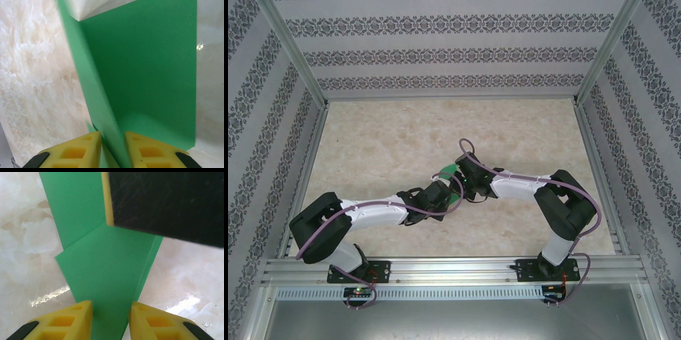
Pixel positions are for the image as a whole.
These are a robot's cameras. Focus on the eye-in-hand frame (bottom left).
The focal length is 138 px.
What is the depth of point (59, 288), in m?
0.116
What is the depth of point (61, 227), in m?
0.119
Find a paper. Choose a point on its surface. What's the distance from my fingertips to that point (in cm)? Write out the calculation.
Where the fingertips would meet: pixel (110, 307), depth: about 9.4 cm
Paper: pixel (105, 270), depth: about 10.3 cm
Ahead = object depth - fingertip depth = 10.3 - 9.4 = 0.9 cm
Right of the fingertips: about -0.4 cm
Down from the fingertips: about -2.5 cm
Total distance = sqrt(ahead^2 + right^2 + down^2) = sqrt(0.9^2 + (-0.4)^2 + (-2.5)^2) = 2.7 cm
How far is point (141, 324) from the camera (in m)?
0.062
